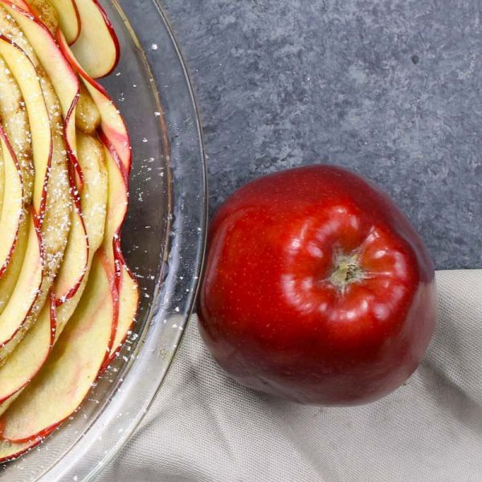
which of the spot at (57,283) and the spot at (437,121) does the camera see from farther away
the spot at (437,121)
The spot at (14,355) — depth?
37.9 centimetres
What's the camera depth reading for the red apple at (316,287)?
38.6 centimetres
